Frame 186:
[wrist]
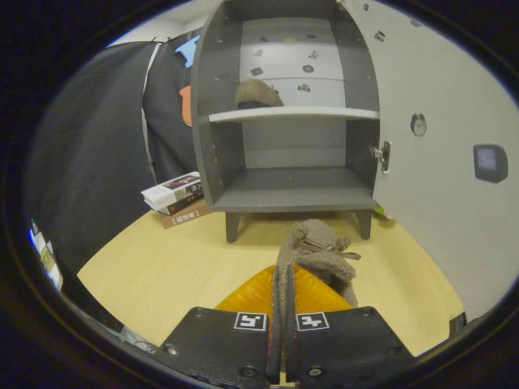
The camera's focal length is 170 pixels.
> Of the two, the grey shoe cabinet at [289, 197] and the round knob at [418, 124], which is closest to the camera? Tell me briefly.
The round knob is the nearer one.
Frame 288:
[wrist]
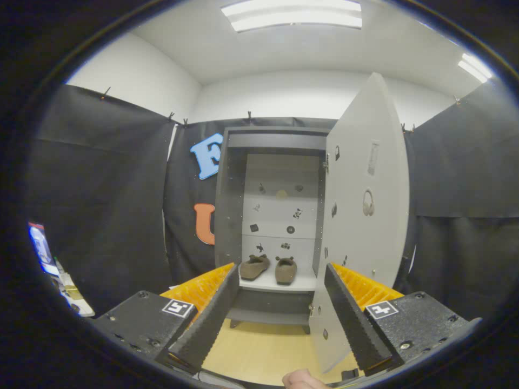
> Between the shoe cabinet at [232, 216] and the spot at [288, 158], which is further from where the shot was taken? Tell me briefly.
The spot at [288, 158], I'd say.
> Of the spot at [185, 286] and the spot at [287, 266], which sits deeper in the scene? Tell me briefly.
It would be the spot at [287, 266].
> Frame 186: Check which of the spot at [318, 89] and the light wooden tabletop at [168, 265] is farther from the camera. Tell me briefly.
The spot at [318, 89] is further away.
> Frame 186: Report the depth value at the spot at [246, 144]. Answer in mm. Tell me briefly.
Depth: 563 millimeters.
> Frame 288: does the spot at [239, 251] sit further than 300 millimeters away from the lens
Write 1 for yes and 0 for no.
1
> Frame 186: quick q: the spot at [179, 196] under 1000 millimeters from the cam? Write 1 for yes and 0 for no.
1
